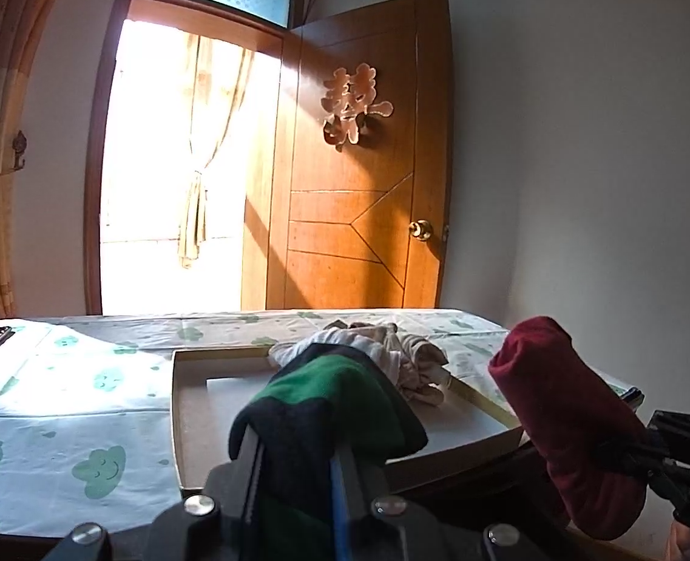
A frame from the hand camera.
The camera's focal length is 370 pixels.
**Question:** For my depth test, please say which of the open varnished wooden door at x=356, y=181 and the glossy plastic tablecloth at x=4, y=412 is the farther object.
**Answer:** the open varnished wooden door

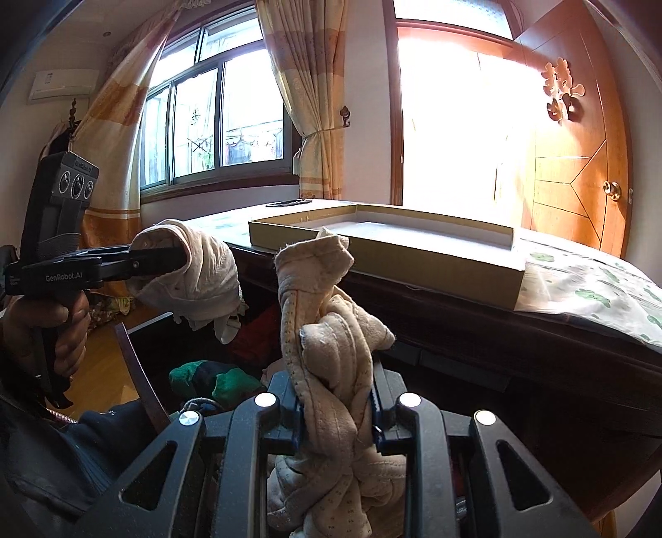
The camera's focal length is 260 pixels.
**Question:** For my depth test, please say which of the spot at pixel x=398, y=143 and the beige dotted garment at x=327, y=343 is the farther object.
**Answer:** the spot at pixel x=398, y=143

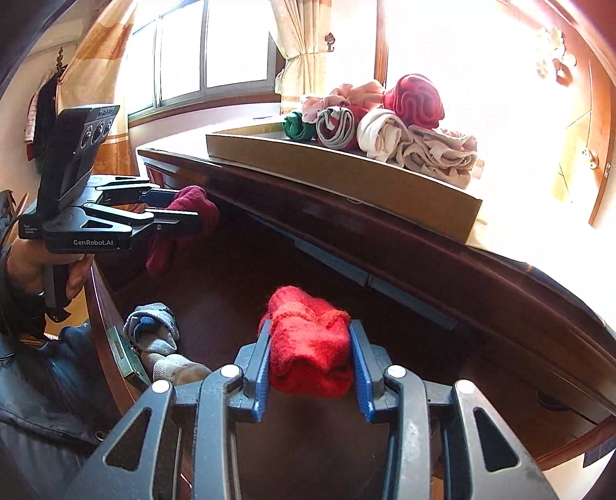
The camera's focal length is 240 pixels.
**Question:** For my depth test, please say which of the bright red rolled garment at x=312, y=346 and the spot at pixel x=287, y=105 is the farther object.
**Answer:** the spot at pixel x=287, y=105

